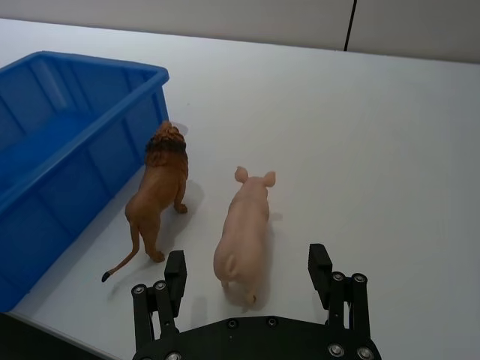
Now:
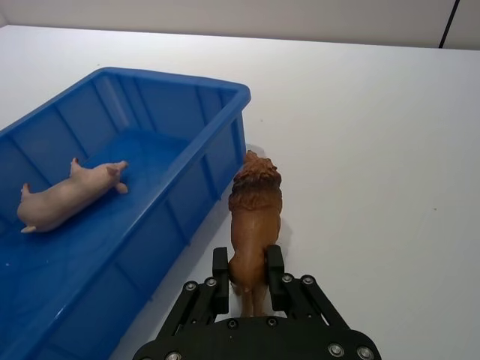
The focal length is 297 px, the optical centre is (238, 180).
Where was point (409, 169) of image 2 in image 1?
[301, 139]
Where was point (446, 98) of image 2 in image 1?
[340, 87]
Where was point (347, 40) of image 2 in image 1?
[271, 40]
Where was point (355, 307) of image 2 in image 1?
hidden
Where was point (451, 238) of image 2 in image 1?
[321, 186]
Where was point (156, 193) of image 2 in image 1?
[77, 144]
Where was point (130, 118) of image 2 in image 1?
[67, 100]
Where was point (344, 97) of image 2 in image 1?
[261, 86]
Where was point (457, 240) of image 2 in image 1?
[326, 187]
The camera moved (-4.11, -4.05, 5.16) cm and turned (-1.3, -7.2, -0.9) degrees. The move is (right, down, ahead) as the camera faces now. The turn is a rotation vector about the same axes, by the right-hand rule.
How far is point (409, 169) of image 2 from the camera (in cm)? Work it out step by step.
In image 1: (301, 139)
Lens distortion: small
With the camera's turn undone = (301, 139) rotated by (1.3, 7.2, 0.9) degrees = (342, 132)
Disparity in x = 342 - 409 = -67 px
Pixels from centre = 342 - 238 = 104 px
Depth = (focal length · move right - pixels from centre · move ahead) / disparity = (297 · (-4.11) - 104 · 5.16) / (-67) = (-1220.67 - 536.64) / (-67) = -1757.31 / (-67) = 26.2 cm
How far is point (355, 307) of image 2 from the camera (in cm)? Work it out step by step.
In image 1: hidden, so can't triangulate
Depth by eye ≈ 18.6 cm
